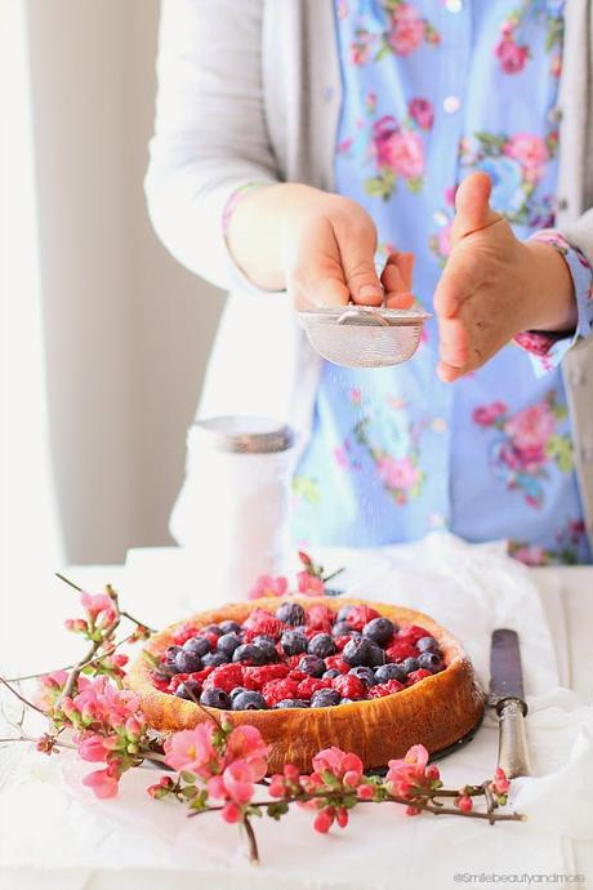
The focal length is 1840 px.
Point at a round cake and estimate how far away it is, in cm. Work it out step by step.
Location: (313, 679)
Opposite edges: (133, 666), (481, 692)
Size in the image = √((481 − 133)² + (692 − 666)²) = 349 px
Physical size ≈ 20.4 cm
Depth = focal length × physical size / size in the image = 1840 × 20.4 / 349 = 107.6 cm
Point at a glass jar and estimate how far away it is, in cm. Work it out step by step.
Location: (235, 504)
Opposite edges: (221, 603), (245, 417)
Size in the image = √((245 − 221)² + (603 − 417)²) = 188 px
Physical size ≈ 13.3 cm
Depth = focal length × physical size / size in the image = 1840 × 13.3 / 188 = 130.2 cm
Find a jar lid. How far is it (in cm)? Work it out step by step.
Location: (245, 434)
Opposite edges: (191, 428), (293, 439)
Size in the image = √((293 − 191)² + (439 − 428)²) = 103 px
Physical size ≈ 7.3 cm
Depth = focal length × physical size / size in the image = 1840 × 7.3 / 103 = 130.4 cm
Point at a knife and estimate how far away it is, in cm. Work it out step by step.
Location: (509, 702)
Opposite edges: (502, 628), (515, 777)
Size in the image = √((515 − 502)² + (777 − 628)²) = 150 px
Physical size ≈ 8.9 cm
Depth = focal length × physical size / size in the image = 1840 × 8.9 / 150 = 109.2 cm
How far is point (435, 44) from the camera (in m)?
1.41
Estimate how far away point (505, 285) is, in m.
1.15
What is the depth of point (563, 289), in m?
1.22
